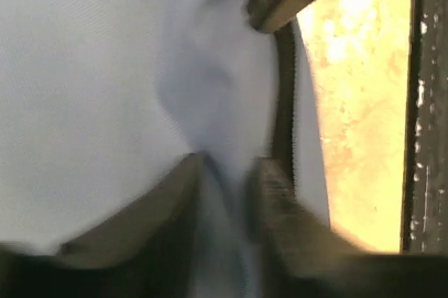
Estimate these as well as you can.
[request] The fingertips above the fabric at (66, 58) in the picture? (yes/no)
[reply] no
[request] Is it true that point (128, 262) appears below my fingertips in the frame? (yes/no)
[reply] yes
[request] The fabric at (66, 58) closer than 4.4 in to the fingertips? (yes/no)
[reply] yes
